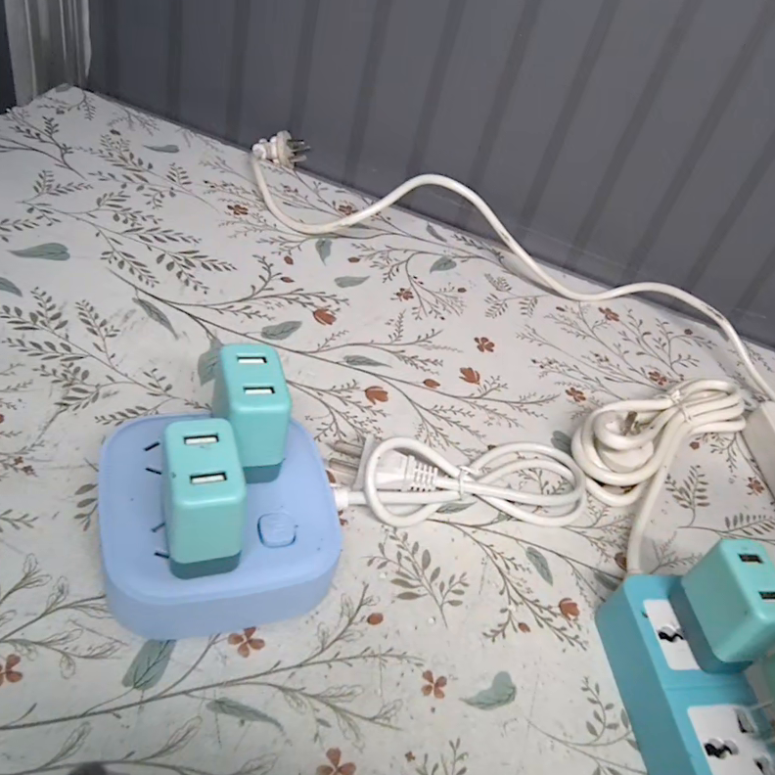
> Plotting raw top-origin pixel (x, y) centers on a standard y-up chart, which point sits nearer the chart's bottom, the teal power strip or the plug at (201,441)?
the plug
> With columns numbered from the right edge, is the column shift that would bring the teal power strip to the centre positive or negative?
positive
> After flipping this image so left swaps with right, is the teal power strip on the left or right?
left
> Pushing the plug from its left side in the image, would it travel toward the edge or the middle of the photo?
the middle
